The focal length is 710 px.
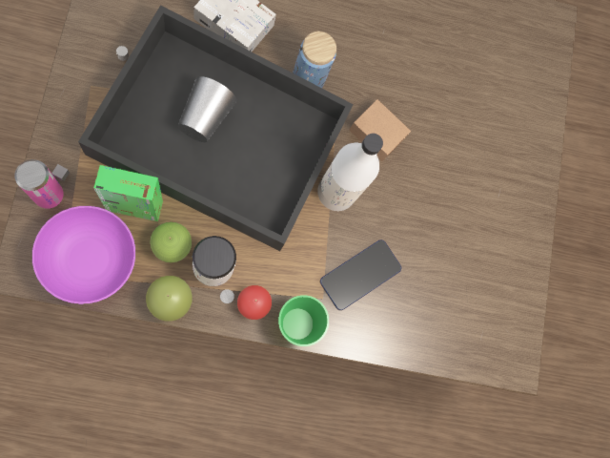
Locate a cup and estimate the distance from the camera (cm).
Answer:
(206, 109), 128.1 cm

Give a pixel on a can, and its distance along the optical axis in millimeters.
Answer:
(213,260), 1199 millimeters

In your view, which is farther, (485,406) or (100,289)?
(485,406)

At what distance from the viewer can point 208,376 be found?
2.139 m

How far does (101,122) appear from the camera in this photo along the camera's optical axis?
1276 millimetres

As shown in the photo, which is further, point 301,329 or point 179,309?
point 301,329

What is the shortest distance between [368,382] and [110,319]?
2.656 feet

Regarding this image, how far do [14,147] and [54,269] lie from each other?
3.580 ft

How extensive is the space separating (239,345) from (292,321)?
90.1 cm

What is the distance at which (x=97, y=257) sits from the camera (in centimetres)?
127.8

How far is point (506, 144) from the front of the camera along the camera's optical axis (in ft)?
4.743

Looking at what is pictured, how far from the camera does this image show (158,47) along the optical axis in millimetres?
1374

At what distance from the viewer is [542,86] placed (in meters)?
1.485

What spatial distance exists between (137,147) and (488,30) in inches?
30.29

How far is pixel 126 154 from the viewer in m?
1.323

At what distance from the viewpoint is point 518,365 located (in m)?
1.355

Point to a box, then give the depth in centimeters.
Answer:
[129, 193], 114.7 centimeters

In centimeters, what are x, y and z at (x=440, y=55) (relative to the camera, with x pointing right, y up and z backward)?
(28.3, 36.0, -146.5)

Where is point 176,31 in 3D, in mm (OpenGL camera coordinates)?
(-245, 376, -1362)

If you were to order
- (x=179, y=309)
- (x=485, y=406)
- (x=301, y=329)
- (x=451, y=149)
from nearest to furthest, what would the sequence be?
(x=179, y=309) < (x=301, y=329) < (x=451, y=149) < (x=485, y=406)
